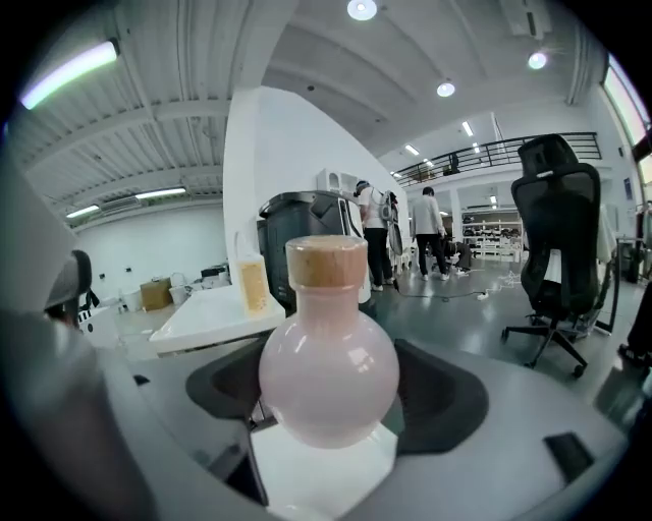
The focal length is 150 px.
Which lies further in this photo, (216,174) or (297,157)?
(216,174)

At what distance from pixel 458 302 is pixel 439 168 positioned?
207.70 inches

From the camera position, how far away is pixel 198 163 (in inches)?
81.92

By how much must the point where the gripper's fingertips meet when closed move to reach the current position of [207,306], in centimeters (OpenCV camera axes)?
(-57.5, 15.4, 50.5)

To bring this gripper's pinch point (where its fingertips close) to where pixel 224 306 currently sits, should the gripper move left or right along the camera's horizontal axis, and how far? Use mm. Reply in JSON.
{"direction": "left", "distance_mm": 467}

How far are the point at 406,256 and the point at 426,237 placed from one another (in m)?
1.337

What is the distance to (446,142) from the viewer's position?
373.6 cm

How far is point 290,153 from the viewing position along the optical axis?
6.452 feet

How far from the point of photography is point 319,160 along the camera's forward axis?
2264mm

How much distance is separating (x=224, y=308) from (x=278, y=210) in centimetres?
67.5

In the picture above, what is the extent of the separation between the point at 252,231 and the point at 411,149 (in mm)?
6753

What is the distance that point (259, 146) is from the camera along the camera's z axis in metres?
1.674

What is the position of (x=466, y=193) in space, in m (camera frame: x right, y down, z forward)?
(4.453, -2.272, 3.758)

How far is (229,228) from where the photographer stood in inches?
40.24

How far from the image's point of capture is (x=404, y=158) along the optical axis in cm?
517.6

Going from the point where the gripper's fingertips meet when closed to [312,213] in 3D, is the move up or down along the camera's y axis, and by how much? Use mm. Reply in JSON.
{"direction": "up", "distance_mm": 337}

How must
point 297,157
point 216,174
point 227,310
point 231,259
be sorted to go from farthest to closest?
point 216,174 > point 297,157 > point 231,259 > point 227,310

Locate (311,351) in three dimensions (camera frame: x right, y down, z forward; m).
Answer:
(-0.008, 0.038, 0.060)

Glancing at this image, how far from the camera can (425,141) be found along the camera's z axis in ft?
13.713

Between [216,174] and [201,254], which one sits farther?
[201,254]

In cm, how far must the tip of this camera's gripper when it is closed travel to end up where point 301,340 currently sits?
4.6

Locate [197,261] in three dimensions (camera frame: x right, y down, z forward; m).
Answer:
(-3.354, -0.068, 3.224)

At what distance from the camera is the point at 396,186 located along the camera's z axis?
3609 millimetres

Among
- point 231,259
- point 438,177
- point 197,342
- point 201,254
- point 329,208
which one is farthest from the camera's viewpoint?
point 438,177

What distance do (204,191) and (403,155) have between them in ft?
23.114

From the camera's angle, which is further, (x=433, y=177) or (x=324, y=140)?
(x=433, y=177)

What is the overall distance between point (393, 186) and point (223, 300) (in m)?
4.168
